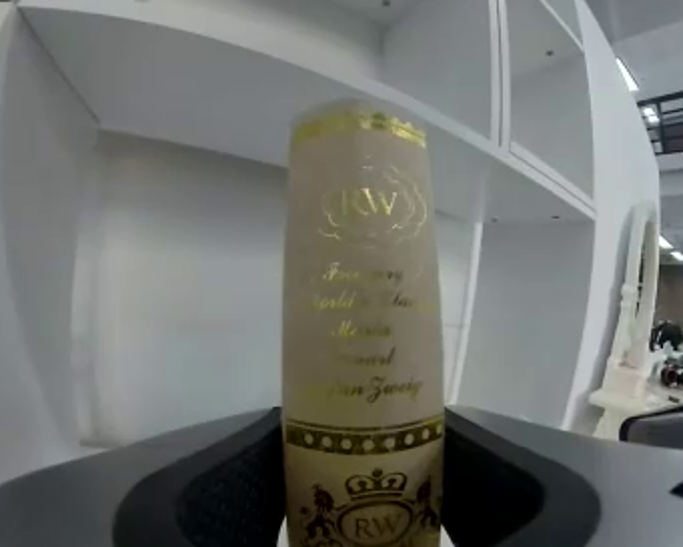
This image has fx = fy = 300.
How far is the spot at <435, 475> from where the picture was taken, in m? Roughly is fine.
0.07 m or so.

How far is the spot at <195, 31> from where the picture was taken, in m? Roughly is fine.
0.14 m or so.

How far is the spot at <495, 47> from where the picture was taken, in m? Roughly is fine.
0.26 m or so.

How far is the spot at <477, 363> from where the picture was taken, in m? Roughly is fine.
0.60 m or so.

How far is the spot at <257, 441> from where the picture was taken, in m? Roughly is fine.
0.07 m or so.

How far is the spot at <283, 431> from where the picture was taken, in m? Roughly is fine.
0.08 m or so.

